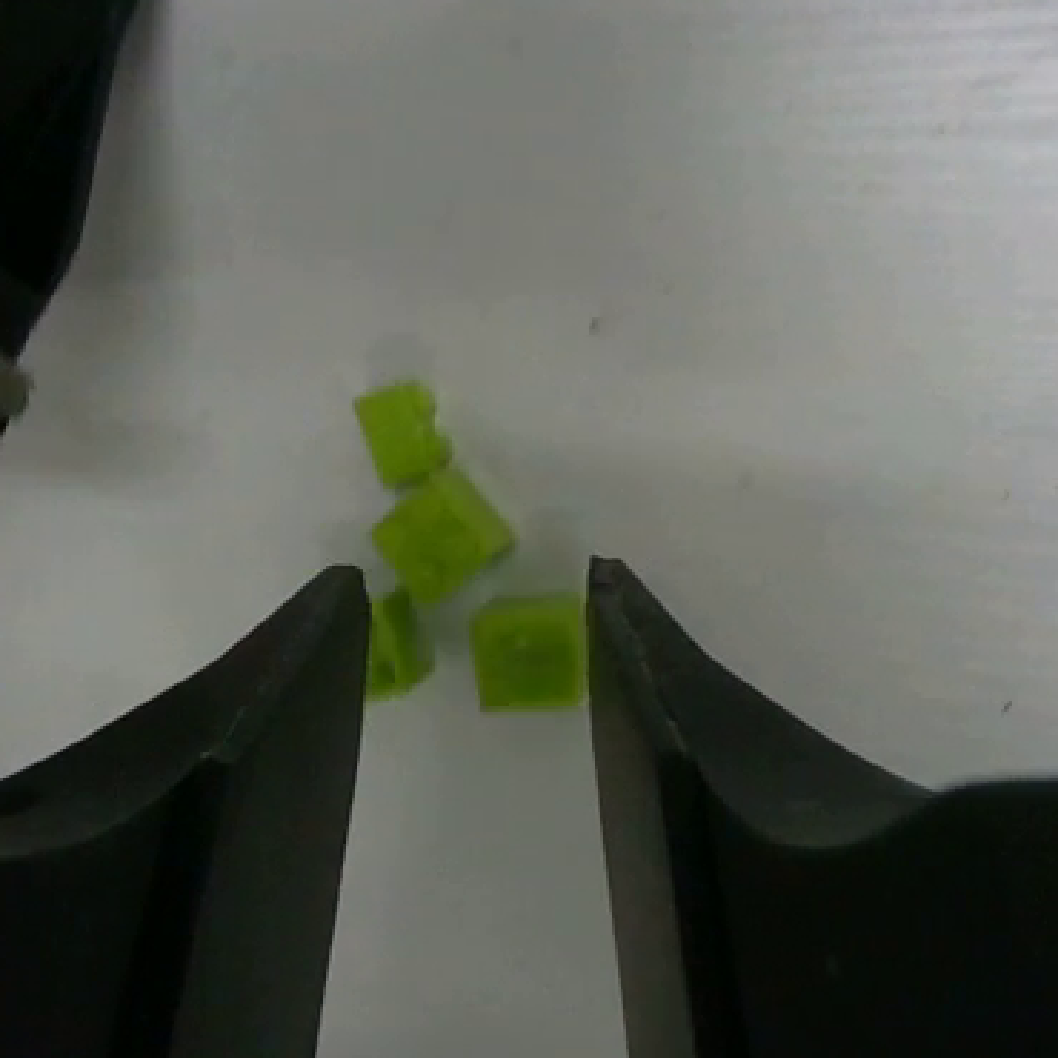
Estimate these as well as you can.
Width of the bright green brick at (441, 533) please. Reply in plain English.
1.8 centimeters or so.
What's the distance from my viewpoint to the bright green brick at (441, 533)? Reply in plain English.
Looks like 17.7 centimeters.
